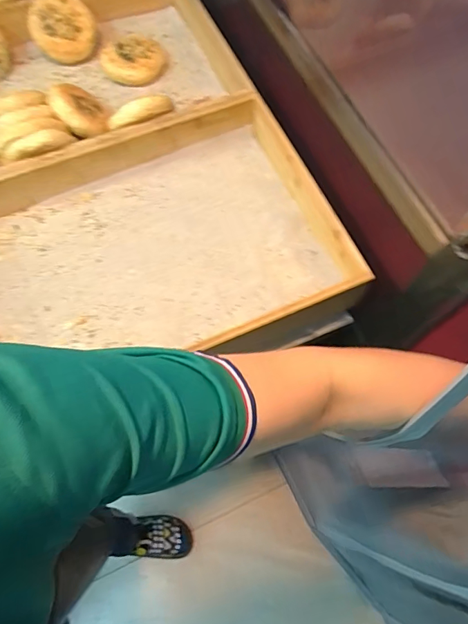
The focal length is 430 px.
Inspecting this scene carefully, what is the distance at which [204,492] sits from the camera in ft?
4.469

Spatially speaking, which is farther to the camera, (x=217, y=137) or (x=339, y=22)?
(x=339, y=22)

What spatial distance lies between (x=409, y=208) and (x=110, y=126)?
0.517 m

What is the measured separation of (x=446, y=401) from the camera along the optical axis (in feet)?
1.015

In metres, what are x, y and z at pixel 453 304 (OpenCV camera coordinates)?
(0.274, -0.009, 0.526)

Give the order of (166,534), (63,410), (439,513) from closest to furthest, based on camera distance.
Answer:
1. (63,410)
2. (439,513)
3. (166,534)

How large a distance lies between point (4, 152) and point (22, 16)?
39.8 centimetres

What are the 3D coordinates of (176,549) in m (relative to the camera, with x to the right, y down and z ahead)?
(-0.165, 0.694, 1.244)

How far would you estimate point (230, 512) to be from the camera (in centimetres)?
135.0

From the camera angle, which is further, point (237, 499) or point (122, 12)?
point (237, 499)

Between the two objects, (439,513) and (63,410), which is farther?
(439,513)

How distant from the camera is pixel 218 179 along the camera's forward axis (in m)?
0.809

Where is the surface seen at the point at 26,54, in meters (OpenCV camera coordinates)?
(-0.453, -0.564, 0.971)

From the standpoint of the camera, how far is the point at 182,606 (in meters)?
1.271

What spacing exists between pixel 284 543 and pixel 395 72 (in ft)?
4.188

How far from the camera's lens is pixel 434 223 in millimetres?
551

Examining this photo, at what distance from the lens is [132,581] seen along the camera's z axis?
4.238ft

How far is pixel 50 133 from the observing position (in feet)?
2.401

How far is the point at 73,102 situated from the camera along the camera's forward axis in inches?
31.42

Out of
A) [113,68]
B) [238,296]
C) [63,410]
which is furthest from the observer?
[113,68]

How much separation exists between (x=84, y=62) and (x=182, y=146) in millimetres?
352

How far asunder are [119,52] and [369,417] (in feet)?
2.968

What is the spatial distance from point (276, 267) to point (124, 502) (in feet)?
3.194
